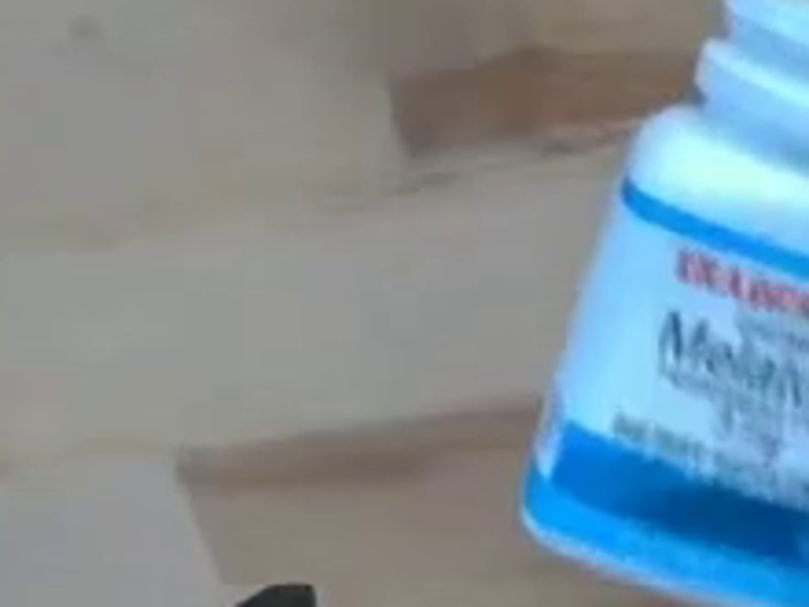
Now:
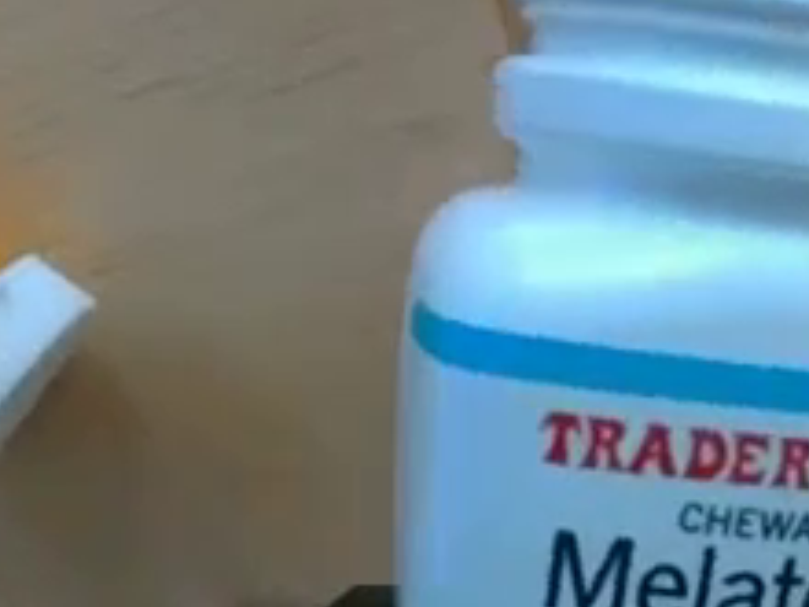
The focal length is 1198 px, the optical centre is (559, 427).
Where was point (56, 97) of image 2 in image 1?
out of view
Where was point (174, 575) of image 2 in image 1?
[484, 20]
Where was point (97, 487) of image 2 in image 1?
out of view
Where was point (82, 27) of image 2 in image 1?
out of view
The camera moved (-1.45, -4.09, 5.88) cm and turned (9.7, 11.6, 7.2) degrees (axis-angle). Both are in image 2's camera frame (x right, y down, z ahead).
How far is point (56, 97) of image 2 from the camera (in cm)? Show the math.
In image 1: out of view, so can't triangulate
Depth by eye ~ 10.4 cm
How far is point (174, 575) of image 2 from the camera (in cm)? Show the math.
In image 1: (484, 20)
Lens distortion: small
Corrected for the turn = (484, 20) rotated by (-9.7, -11.6, -7.2) degrees = (204, 253)
Parallax in y = 253 - 575 = -322 px
Pixels from centre = 253 - 427 = -174 px
Depth = (focal length * move down - pixels from centre * move ahead) / parallax = (1198 * (-4.09) - (-174) * 5.88) / (-322) = (-4899.82 - (-1023.12)) / (-322) = -3876.7 / (-322) = 12.0 cm
